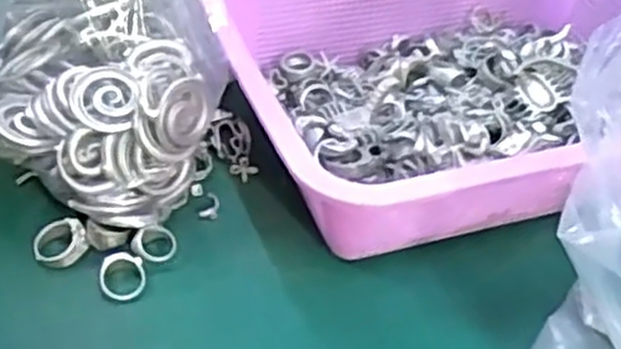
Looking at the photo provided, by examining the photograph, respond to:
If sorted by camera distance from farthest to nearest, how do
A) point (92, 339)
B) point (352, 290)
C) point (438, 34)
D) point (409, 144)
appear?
point (438, 34), point (409, 144), point (352, 290), point (92, 339)

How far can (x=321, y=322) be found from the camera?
406 mm

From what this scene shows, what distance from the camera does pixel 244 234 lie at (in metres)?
0.438

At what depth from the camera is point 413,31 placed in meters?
0.562

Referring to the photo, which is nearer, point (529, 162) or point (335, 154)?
point (529, 162)

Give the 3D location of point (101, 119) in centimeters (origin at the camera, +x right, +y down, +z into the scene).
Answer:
(-10.9, -2.9, 40.1)

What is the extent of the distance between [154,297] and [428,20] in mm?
288

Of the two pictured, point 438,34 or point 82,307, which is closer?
point 82,307

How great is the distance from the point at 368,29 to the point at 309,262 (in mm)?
193

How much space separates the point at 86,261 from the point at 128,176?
52mm

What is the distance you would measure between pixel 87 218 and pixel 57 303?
4.8 cm

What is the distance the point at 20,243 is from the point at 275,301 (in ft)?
0.460

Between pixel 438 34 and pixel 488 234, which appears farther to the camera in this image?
pixel 438 34

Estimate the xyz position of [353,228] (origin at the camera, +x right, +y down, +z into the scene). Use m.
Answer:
(0.021, 0.026, 0.387)

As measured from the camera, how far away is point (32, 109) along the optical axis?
0.417 m

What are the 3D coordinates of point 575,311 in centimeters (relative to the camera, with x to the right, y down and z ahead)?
(13.4, 6.9, 41.1)

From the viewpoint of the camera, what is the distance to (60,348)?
1.230ft

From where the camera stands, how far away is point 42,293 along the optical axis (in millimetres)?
396

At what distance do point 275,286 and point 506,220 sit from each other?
136 millimetres

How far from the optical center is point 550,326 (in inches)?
15.79

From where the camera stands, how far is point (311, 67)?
20.43 inches

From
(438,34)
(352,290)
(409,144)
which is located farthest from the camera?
(438,34)

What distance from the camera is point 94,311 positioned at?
1.292ft
